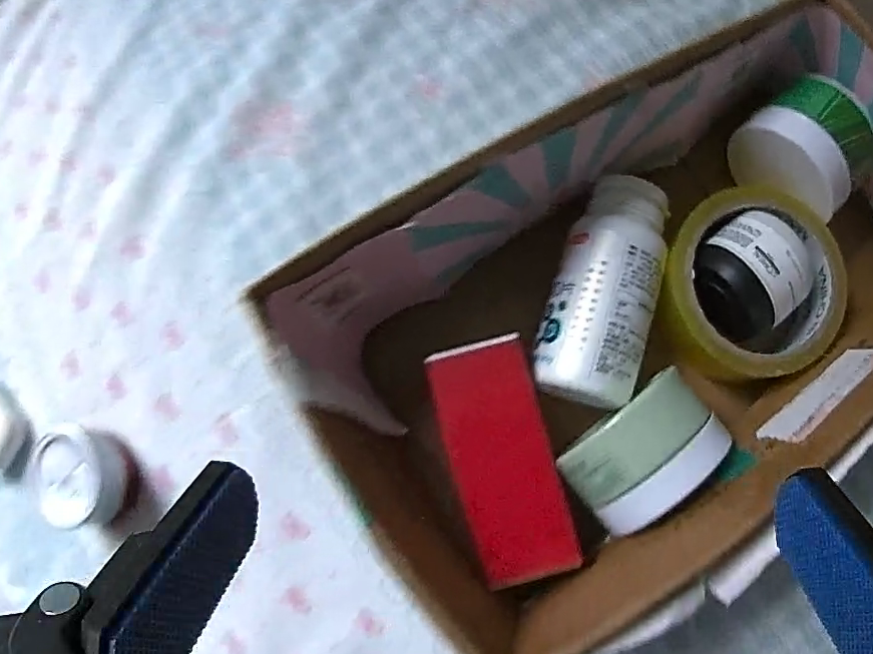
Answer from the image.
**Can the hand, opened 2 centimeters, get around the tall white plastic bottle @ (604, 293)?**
nope

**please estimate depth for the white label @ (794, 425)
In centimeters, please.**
24.0 centimeters from the camera.

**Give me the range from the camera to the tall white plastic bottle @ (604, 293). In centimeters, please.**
I'd estimate 26.8 centimeters.

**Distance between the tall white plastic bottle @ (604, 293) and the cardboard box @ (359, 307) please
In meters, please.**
Around 0.109 meters.

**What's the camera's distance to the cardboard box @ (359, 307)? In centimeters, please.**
I'd say 26.9 centimeters.

